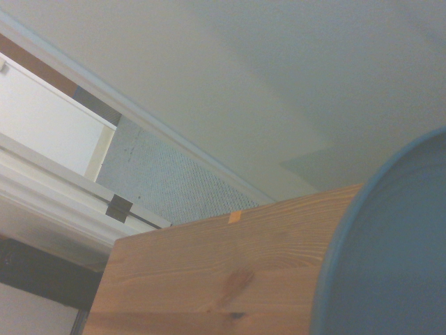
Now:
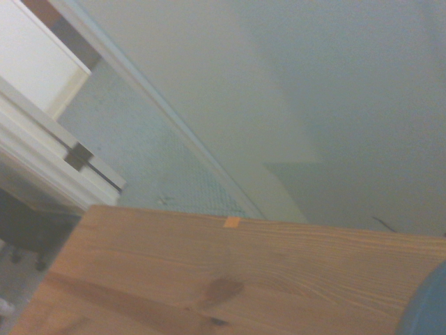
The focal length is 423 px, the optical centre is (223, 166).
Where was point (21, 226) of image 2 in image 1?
[83, 287]
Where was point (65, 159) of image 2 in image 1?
[107, 213]
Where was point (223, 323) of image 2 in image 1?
[241, 314]
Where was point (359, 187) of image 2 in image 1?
[379, 159]
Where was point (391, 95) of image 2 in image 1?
[369, 55]
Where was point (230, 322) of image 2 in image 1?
[247, 311]
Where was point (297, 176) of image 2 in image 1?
[314, 165]
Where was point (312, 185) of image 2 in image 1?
[333, 171]
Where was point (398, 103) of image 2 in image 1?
[379, 61]
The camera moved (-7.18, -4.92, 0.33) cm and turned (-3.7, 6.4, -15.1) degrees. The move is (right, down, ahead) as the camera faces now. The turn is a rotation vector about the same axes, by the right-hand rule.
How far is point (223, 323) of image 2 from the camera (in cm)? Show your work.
Same point in image 1: (241, 314)
Lens distortion: small
With the camera's turn undone = (241, 314) rotated by (3.7, -6.4, 15.1) degrees = (159, 279)
Parallax in x = 159 − 223 = -64 px
Pixels from centre = 159 − 223 = -64 px
Depth = (focal length × move right − pixels from centre × move ahead) ÷ parallax = (423 × (-7.18) − (-64) × 0.33) ÷ (-64) = (-3037.14 − (-21.12)) ÷ (-64) = -3016.02 ÷ (-64) = 47.1 cm
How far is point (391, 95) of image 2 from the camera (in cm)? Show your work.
Same point in image 1: (369, 55)
Lens distortion: small
With the camera's turn undone = (369, 55) rotated by (3.7, -6.4, 15.1) degrees = (347, 65)
Parallax in x = 347 − 391 = -44 px
Pixels from centre = 347 − 223 = 124 px
Depth = (focal length × move right − pixels from centre × move ahead) ÷ parallax = (423 × (-7.18) − 124 × 0.33) ÷ (-44) = (-3037.14 − 40.92) ÷ (-44) = -3078.06 ÷ (-44) = 70.0 cm
